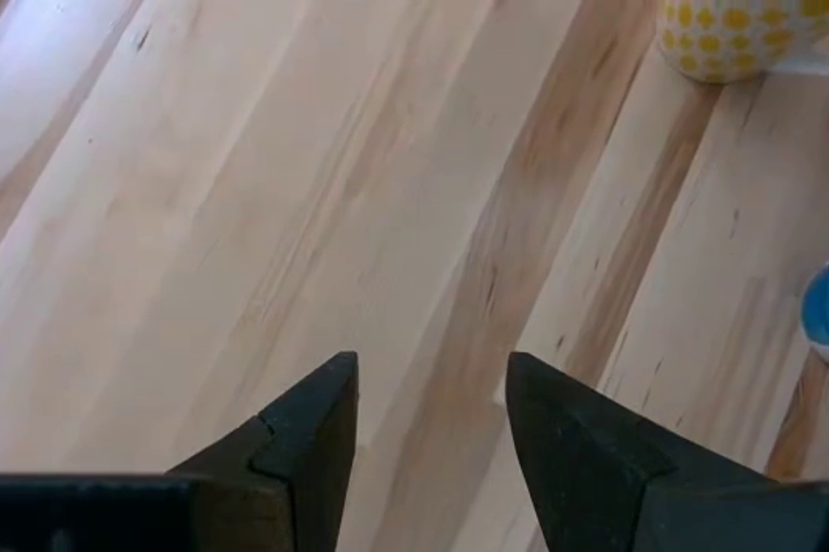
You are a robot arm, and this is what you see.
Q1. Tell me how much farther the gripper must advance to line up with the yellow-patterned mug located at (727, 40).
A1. I'd say 15.4 cm.

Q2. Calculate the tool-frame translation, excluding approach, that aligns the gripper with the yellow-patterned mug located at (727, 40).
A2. Move the gripper 13.9 cm right and 8.3 cm up.

